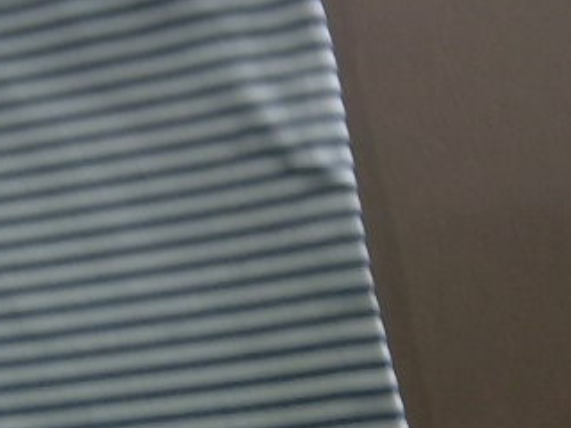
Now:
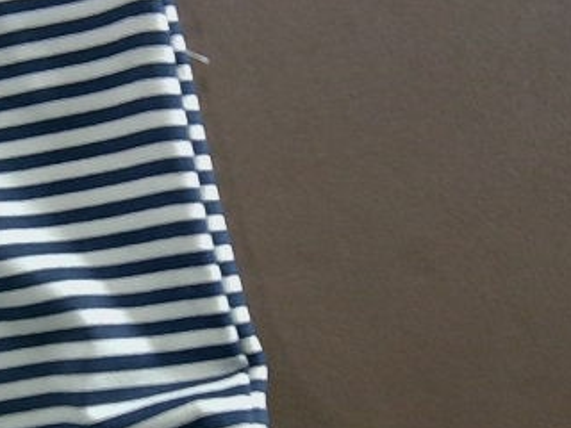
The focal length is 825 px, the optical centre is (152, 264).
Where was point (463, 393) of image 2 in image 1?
out of view
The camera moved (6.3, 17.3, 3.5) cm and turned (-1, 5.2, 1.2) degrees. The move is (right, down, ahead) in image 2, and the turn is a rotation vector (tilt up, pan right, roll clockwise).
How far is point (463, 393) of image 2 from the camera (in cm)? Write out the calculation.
Same point in image 1: out of view, so can't triangulate
Depth ~ 16.5 cm
